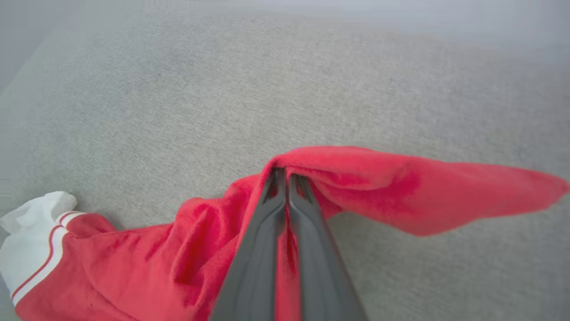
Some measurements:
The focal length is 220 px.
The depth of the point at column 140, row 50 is 30 cm.
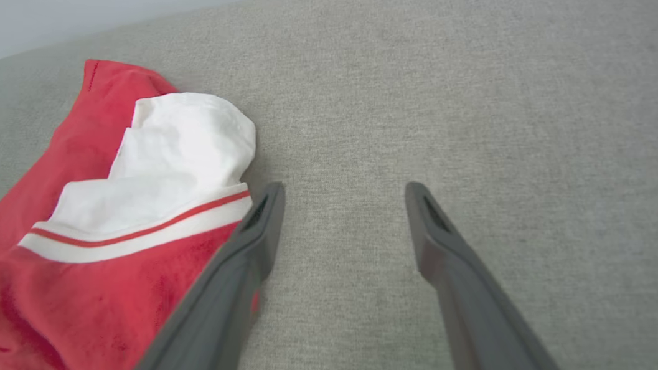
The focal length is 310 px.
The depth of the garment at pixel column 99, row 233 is 16 cm.
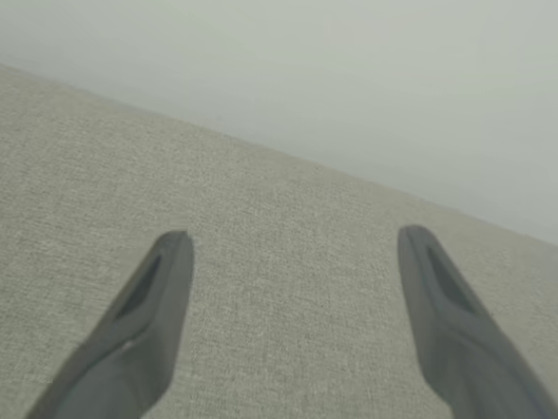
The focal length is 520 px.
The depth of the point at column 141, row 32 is 56 cm.
